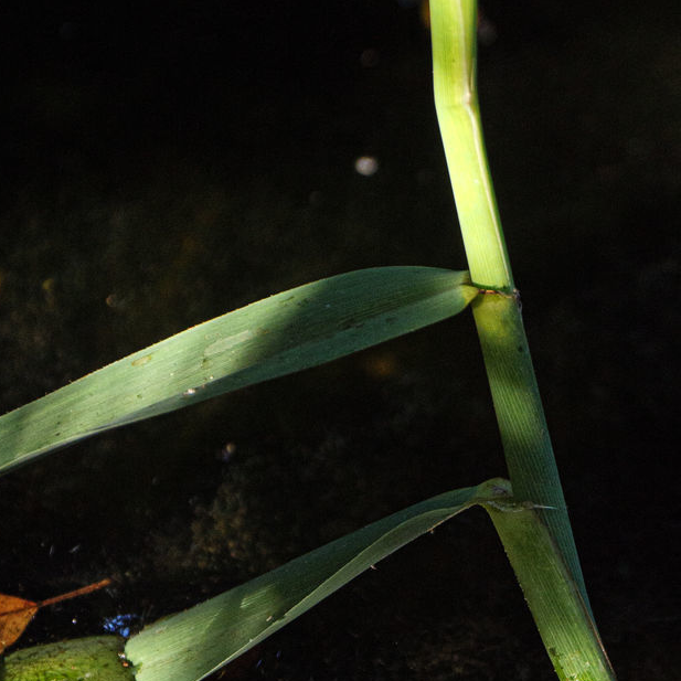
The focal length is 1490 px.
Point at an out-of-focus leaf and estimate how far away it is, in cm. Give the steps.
Position in the image: (275, 598)
Endpoints: (137, 676), (501, 480)
Apparent size = sqrt((501 - 137)**2 + (676 - 480)**2) = 413 px
True size ~ 8.1 cm
Depth = focal length * true size / apparent size = 1490 * 8.1 / 413 = 29.2 cm
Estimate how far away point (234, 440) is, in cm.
38.5
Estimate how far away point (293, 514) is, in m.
0.367
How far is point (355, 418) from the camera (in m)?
0.394
